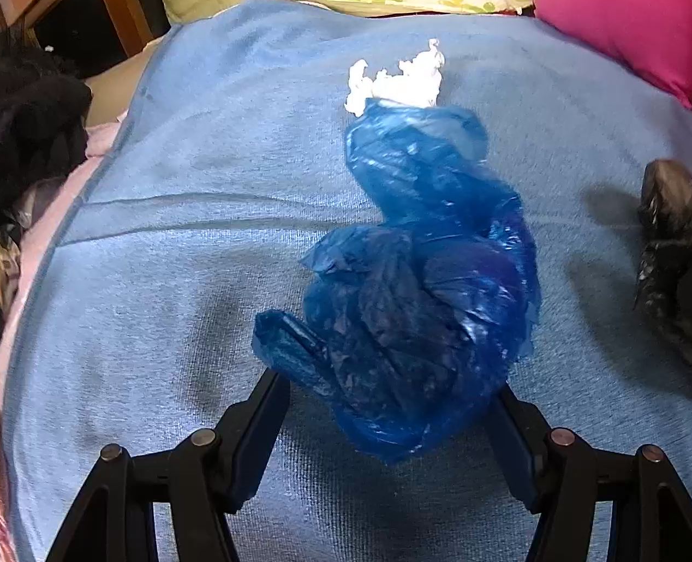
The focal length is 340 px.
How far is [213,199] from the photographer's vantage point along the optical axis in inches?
8.31

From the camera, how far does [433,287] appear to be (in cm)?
8.2

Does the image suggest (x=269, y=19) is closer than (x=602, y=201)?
No

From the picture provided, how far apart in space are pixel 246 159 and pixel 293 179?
0.177 feet

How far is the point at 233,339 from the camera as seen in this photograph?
152mm

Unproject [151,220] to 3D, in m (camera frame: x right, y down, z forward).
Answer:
(-0.144, -0.044, 0.214)

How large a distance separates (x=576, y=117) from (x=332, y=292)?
24.5 cm

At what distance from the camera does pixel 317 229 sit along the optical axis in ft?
0.587

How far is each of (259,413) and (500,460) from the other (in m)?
0.071

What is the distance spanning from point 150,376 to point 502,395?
16.0 cm

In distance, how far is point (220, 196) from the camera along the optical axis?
0.694ft

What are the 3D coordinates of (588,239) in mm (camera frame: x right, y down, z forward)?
(123, -21, 137)

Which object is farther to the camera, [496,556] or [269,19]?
[269,19]

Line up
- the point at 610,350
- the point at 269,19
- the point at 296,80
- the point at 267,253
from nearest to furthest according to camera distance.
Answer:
the point at 610,350
the point at 267,253
the point at 296,80
the point at 269,19

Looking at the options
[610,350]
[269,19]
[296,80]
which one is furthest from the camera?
[269,19]

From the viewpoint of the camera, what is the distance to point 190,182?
0.756ft

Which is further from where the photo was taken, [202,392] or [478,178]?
[202,392]

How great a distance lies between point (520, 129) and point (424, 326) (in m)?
0.192

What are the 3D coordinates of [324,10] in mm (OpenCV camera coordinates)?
(-48, -443, 416)

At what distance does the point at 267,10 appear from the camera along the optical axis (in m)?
0.379

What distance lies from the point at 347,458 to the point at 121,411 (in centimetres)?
12.4

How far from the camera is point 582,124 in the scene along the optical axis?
0.186 metres

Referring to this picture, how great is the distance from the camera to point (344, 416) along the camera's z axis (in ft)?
0.278
